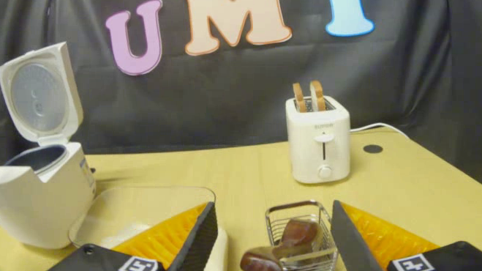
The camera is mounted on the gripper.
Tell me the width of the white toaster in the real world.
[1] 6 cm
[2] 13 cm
2
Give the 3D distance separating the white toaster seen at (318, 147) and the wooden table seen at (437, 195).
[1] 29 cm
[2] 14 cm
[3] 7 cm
1
